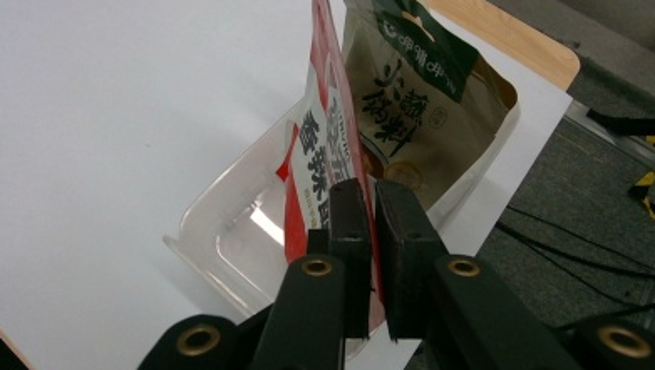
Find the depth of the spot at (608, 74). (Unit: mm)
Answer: 1230 millimeters, roughly.
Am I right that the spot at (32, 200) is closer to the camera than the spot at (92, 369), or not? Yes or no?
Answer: no
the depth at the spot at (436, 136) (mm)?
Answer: That's 231 millimeters.
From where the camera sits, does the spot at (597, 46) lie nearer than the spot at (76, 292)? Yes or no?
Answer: no
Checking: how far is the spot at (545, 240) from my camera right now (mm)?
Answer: That's 989 millimeters.
